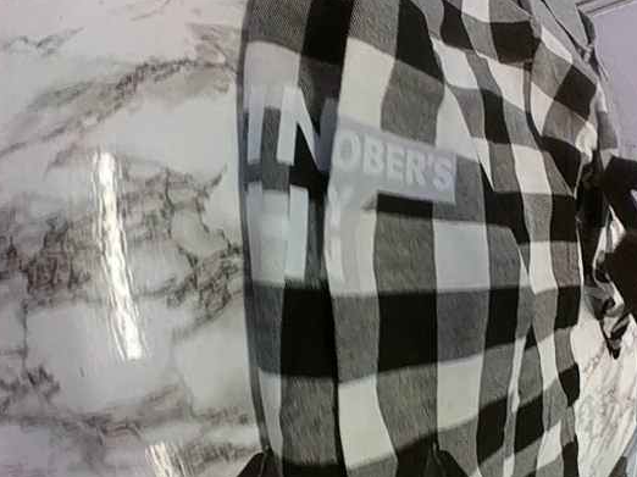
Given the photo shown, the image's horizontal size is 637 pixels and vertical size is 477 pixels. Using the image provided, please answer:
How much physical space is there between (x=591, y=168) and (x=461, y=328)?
0.255 metres

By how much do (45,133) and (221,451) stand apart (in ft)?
0.474

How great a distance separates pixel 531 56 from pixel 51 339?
383 millimetres

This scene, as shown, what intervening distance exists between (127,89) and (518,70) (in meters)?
0.309

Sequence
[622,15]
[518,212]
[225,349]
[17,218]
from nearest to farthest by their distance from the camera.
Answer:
[17,218] < [225,349] < [518,212] < [622,15]

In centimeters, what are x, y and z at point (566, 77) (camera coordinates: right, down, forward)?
(22.1, -14.9, 30.6)

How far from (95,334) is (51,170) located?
0.063 m

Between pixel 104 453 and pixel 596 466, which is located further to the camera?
pixel 596 466

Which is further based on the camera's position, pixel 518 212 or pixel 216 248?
pixel 518 212

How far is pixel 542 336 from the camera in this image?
285 millimetres

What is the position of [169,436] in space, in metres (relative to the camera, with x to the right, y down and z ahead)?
(-0.060, 0.077, 0.142)

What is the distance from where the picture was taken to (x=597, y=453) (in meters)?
0.376

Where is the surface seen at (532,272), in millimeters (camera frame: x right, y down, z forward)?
(164, 25, 286)

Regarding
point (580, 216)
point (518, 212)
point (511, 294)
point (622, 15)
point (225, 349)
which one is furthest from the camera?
point (622, 15)

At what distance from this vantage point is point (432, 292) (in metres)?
0.188

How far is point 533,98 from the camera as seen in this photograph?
0.317 meters

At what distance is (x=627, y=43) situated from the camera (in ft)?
1.601

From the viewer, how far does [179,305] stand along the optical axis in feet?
0.503

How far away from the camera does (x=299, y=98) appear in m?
0.169

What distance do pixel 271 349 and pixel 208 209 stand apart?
62 millimetres

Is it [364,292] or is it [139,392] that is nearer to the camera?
[139,392]

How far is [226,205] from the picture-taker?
0.555 feet

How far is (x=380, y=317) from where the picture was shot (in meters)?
0.170
